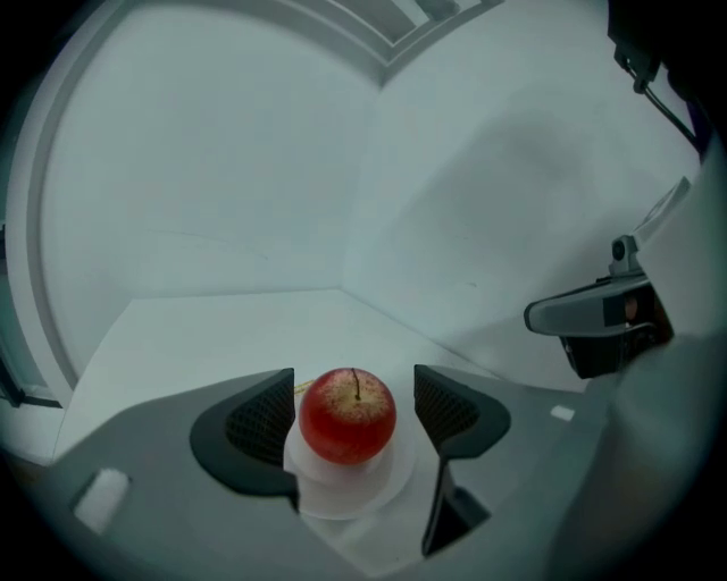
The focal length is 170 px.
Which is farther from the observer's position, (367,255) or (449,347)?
(367,255)

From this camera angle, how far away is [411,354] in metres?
0.31

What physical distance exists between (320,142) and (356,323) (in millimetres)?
509

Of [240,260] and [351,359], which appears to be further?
[240,260]

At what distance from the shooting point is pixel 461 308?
338 mm

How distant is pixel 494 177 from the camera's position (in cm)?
26.8

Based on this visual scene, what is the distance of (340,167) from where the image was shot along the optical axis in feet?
1.53

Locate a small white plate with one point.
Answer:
(364,497)

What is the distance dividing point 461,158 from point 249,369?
1.866 ft

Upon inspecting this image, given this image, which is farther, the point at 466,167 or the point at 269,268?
the point at 269,268

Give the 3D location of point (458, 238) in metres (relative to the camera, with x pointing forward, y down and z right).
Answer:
(0.337, -0.109, 0.207)

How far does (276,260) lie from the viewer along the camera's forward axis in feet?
1.42

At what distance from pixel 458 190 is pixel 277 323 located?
0.47m

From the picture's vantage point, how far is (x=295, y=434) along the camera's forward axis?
125mm

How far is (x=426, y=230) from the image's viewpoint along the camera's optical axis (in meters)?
0.39

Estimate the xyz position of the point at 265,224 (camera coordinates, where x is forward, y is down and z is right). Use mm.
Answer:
(380, -163, -245)

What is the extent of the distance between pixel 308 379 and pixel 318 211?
0.45 meters

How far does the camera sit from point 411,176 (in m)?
0.40

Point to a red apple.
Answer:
(348,414)
